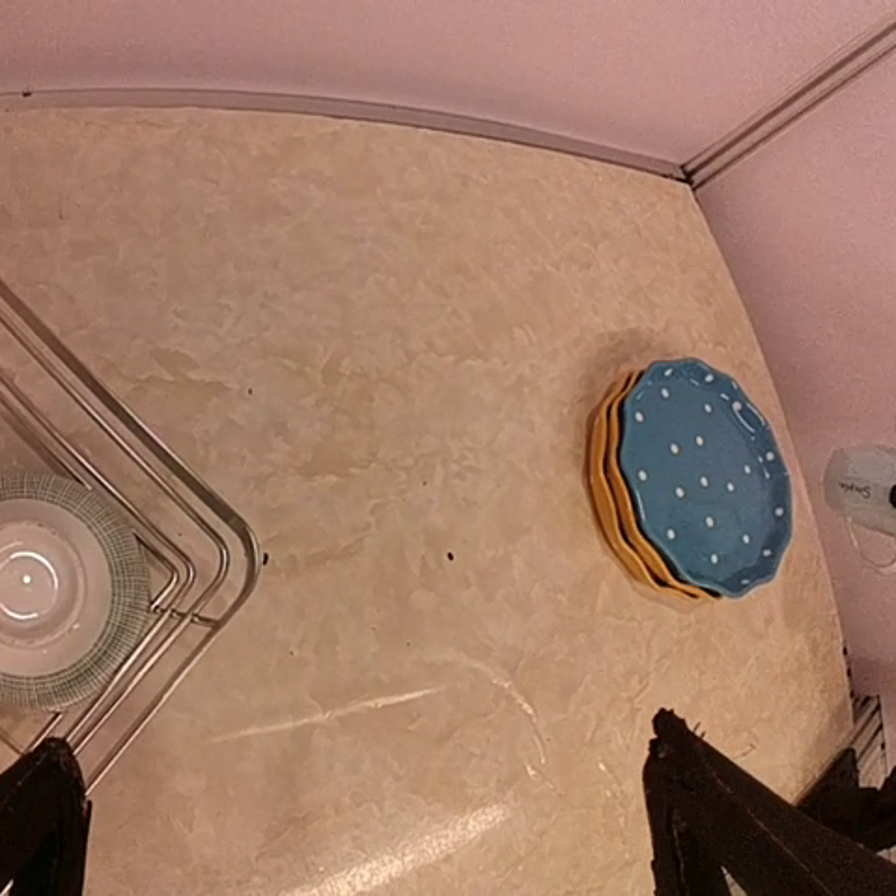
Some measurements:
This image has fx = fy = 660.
distance from camera to the yellow plate near (x=628, y=523): 436 mm
the yellow plate near (x=628, y=523) side relative to gripper (left/right): right
